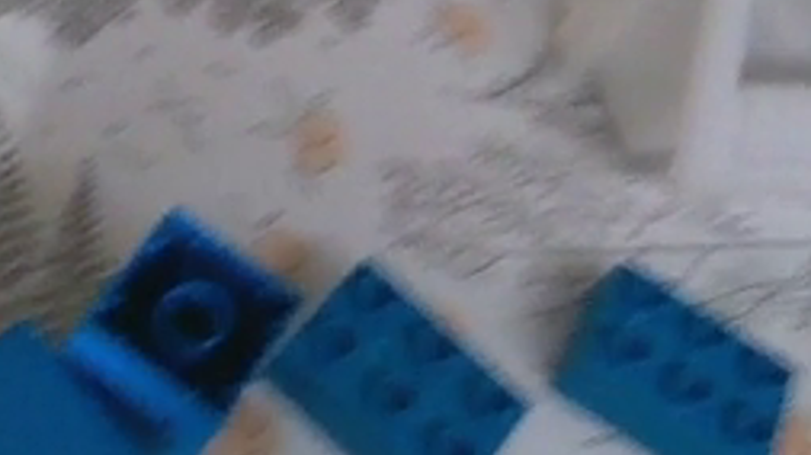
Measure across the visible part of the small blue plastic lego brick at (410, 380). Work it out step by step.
Real size ≈ 3.2 cm
Endpoints: (346, 449), (451, 337)
Size in the image = √((451 − 346)² + (449 − 337)²) = 154 px
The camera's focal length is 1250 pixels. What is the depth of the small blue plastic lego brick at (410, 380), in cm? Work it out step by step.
Depth = focal length × real size ÷ size in the image = 1250 × 3.2 ÷ 154 = 26.0 cm
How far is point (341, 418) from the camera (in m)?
0.258
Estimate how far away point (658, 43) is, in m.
0.319
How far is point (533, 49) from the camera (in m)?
0.350
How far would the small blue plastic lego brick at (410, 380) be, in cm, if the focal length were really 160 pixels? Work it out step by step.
Depth = focal length × real size ÷ size in the image = 160 × 3.2 ÷ 154 = 3.3 cm
